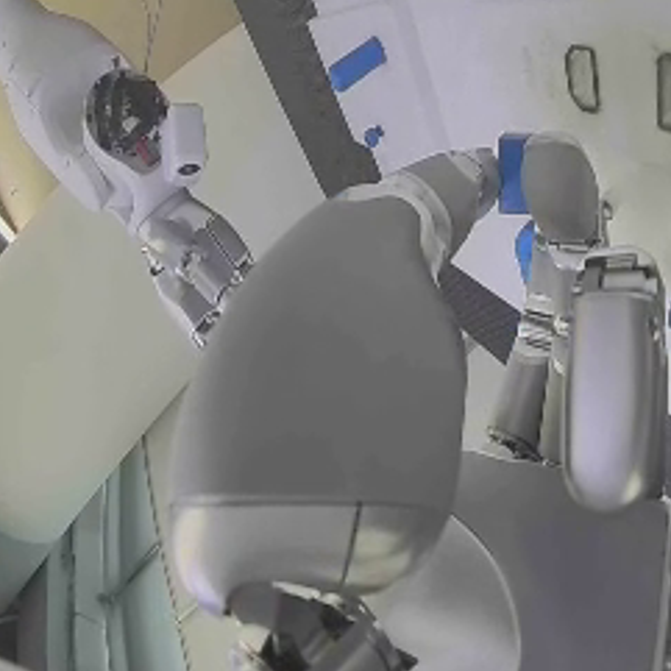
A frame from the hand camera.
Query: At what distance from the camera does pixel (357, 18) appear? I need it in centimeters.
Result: 21.4 centimeters.
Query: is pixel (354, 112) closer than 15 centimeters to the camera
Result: No.
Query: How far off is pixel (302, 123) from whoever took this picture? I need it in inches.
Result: 22.8 inches.
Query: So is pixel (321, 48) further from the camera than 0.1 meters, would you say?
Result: Yes.
